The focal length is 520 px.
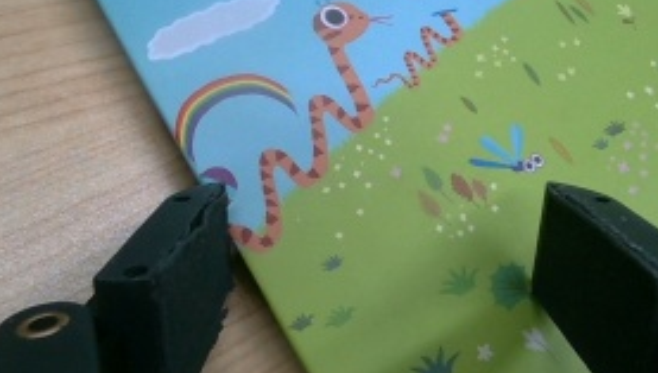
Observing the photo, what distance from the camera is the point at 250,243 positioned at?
0.093 m

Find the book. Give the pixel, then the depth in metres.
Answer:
(545, 84), 0.120 metres

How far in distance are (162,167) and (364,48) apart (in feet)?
0.169

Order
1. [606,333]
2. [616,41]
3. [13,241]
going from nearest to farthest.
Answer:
[606,333] → [13,241] → [616,41]

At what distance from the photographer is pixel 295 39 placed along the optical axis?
11.3 cm

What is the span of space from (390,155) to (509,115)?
0.031m

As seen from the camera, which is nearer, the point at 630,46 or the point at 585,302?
the point at 585,302

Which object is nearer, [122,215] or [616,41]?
[122,215]

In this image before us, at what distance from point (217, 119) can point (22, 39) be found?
0.058 metres

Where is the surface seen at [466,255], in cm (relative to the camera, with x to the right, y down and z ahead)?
(2.6, 1.3, 9.7)

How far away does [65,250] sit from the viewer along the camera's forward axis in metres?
0.101

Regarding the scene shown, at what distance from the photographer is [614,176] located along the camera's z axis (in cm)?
10.9

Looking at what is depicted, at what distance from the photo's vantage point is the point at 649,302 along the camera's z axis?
0.065 meters

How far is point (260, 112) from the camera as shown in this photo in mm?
103

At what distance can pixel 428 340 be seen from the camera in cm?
9.1

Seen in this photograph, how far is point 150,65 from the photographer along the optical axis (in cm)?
10.5

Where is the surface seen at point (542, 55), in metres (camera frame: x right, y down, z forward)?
(0.052, -0.032, 0.124)

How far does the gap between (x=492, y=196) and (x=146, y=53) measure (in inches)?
2.98
